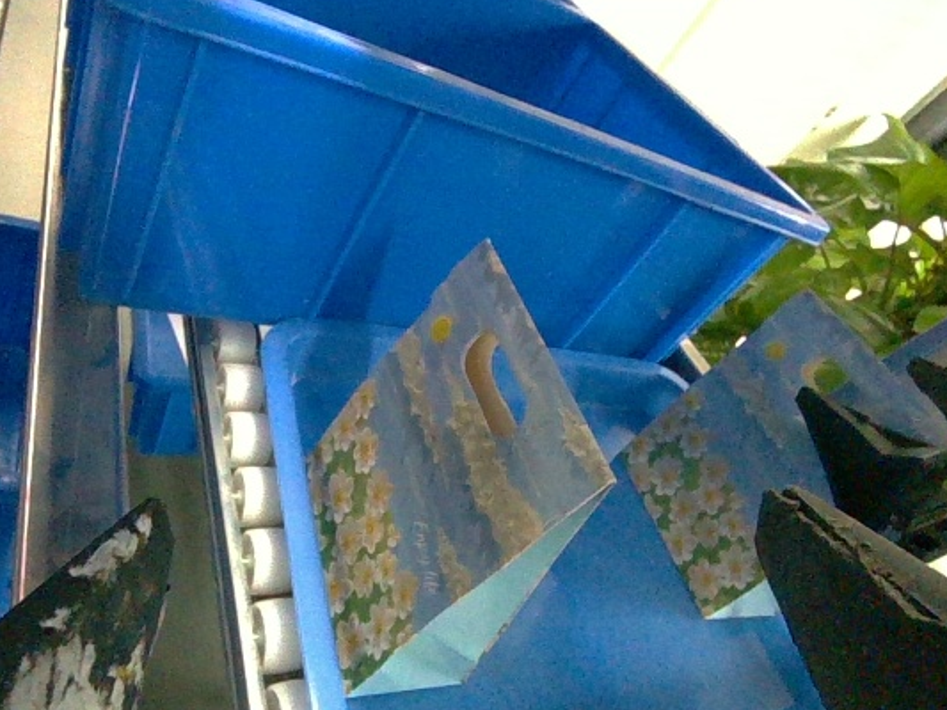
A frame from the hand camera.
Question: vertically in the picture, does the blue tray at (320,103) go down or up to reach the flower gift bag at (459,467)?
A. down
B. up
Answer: A. down

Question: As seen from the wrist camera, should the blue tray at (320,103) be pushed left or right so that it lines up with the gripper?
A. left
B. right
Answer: B. right

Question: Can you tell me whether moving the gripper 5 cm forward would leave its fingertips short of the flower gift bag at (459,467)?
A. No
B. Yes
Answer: B. Yes

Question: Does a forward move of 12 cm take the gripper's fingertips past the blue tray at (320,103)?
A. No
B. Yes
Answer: A. No

